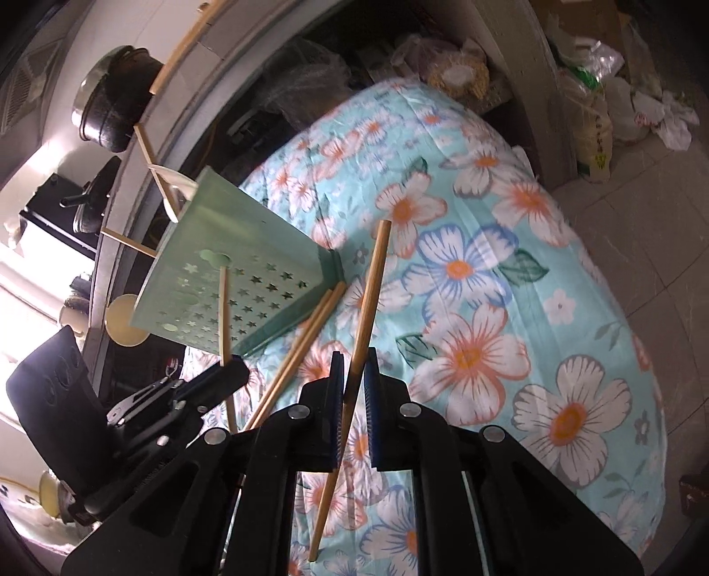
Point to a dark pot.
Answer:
(115,102)

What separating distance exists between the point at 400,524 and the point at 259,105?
691 mm

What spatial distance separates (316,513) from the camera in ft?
0.500

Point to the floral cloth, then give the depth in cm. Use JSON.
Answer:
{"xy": [509, 310], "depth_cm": 13.0}

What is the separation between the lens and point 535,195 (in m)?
0.145

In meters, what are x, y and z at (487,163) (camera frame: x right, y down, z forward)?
(0.104, -0.099, 0.173)

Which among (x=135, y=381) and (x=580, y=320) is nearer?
(x=580, y=320)

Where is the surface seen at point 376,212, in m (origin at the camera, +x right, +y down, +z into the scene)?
(0.022, -0.068, 0.222)

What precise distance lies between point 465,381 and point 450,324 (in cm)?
3.5

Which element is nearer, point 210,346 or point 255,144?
point 210,346

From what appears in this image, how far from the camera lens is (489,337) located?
0.440ft

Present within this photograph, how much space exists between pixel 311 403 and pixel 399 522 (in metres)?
0.111

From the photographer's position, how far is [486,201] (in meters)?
0.161

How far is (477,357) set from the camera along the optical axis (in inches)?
5.36

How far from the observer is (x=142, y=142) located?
0.146 meters

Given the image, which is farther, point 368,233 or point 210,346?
point 210,346

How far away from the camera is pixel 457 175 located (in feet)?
0.595

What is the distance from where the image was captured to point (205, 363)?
334 millimetres

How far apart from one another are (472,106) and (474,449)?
587 millimetres
